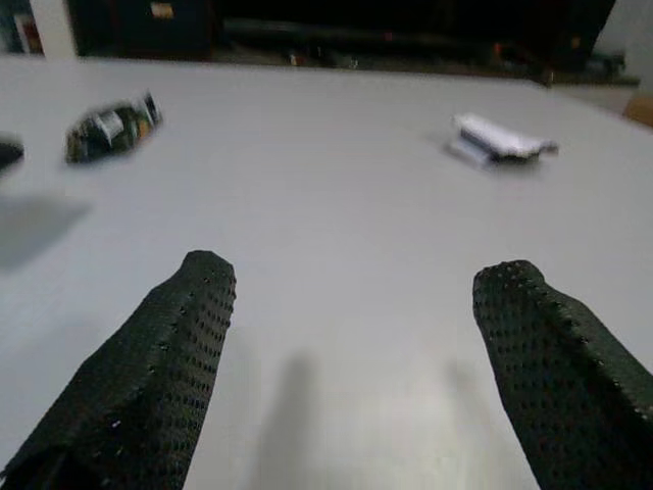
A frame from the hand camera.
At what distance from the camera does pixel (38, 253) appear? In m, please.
0.217 m
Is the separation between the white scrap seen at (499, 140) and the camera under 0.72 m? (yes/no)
Yes
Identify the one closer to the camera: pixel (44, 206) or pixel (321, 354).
Pixel (321, 354)
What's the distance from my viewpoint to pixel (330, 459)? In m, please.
0.140 m
